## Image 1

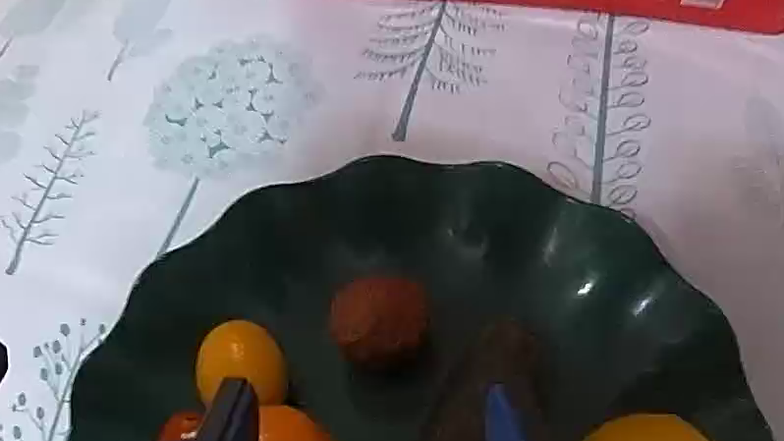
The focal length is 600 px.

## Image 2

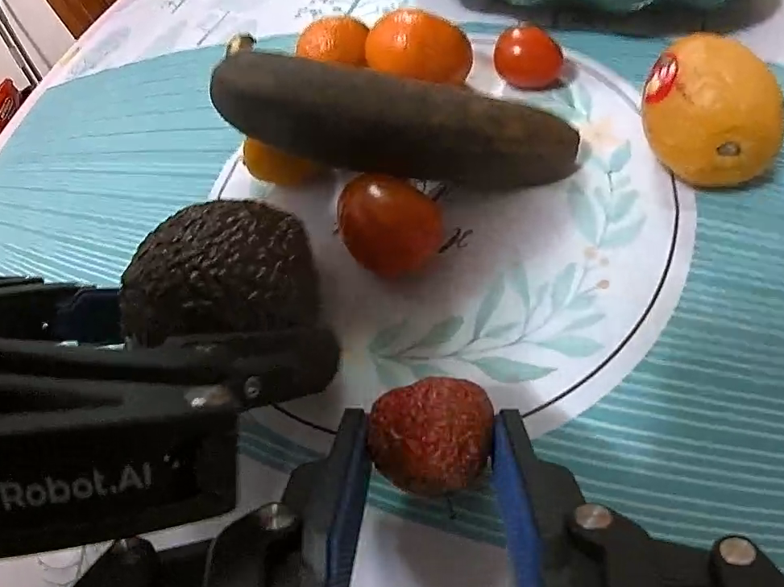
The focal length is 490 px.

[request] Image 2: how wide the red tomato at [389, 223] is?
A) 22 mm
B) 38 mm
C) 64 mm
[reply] B) 38 mm
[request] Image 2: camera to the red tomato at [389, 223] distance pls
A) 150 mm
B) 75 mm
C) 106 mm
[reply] A) 150 mm
